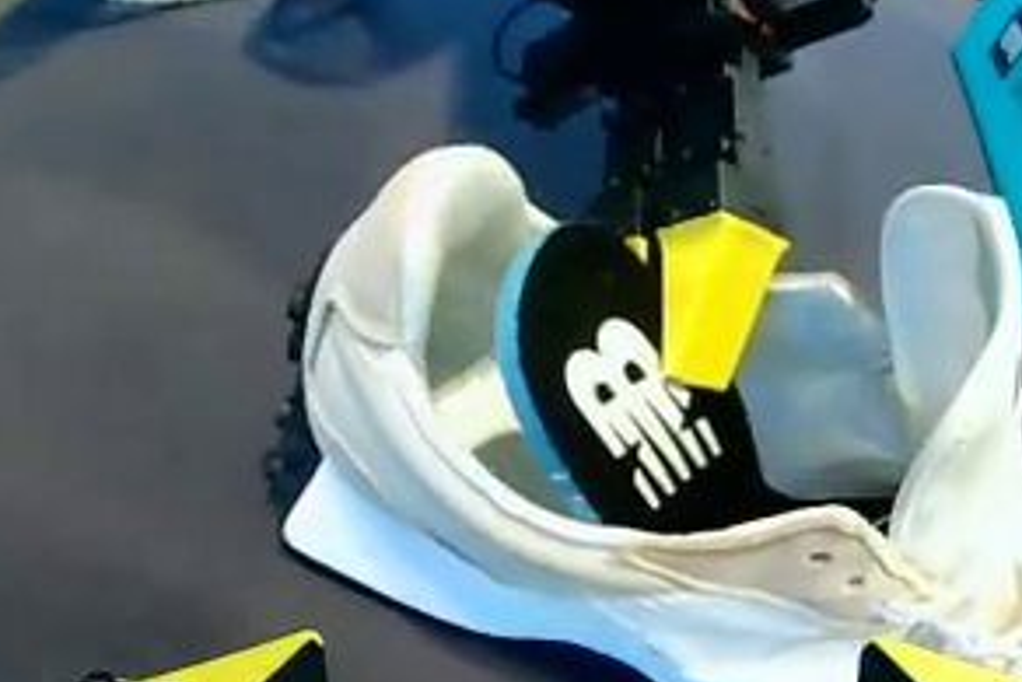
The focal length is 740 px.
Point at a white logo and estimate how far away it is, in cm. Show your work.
Location: (635, 410)
Edges: (596, 350), (688, 478)
Size in pixels = √((688 - 596)² + (478 - 350)²) = 158 px
Actual size ≈ 3.6 cm
Distance from the camera = focal length × actual size / size in pixels = 740 × 3.6 / 158 = 16.9 cm
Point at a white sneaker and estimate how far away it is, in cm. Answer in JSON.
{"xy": [432, 501], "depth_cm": 15.1}
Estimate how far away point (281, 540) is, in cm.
20.8
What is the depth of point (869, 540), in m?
0.132
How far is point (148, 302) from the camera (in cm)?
23.5
